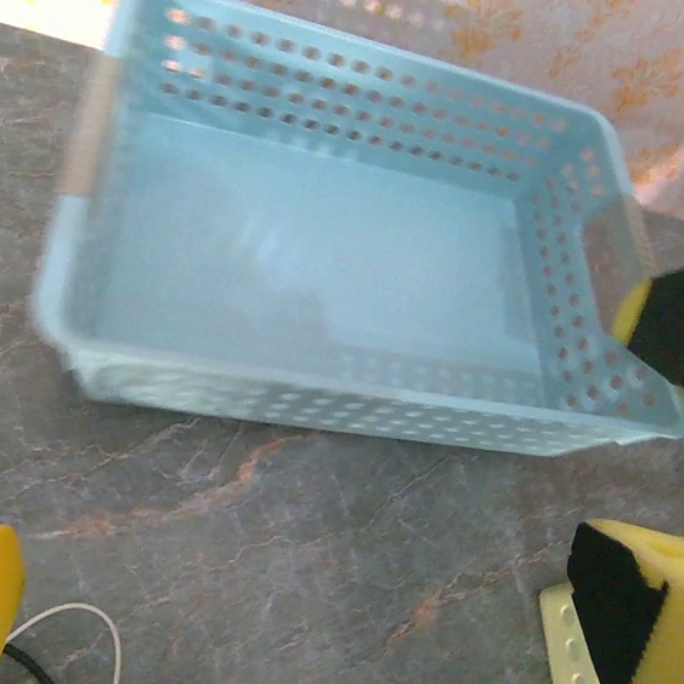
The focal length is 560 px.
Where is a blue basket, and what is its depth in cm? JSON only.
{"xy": [325, 228], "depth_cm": 35.5}
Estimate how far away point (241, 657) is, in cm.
24.0
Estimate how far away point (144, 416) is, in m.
0.274
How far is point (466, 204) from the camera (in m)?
0.400
